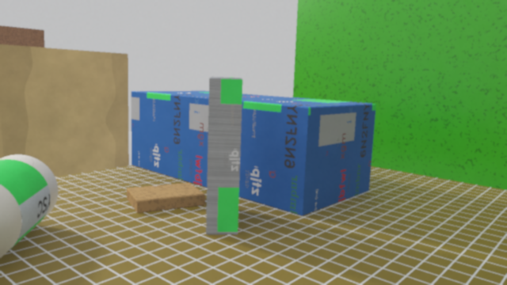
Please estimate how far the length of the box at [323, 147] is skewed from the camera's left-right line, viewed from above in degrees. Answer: 42°
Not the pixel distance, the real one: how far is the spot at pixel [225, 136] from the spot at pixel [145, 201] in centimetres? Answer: 9.2 centimeters
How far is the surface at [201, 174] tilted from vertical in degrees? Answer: 0°
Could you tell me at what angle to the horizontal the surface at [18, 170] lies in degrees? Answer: 30°
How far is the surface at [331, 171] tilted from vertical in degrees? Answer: 0°
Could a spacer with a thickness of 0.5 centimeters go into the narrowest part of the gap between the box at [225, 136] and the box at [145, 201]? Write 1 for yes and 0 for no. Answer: 1
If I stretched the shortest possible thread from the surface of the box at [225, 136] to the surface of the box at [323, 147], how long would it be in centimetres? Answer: 2.4 centimeters
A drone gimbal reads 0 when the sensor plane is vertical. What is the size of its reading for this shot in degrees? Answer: 9°
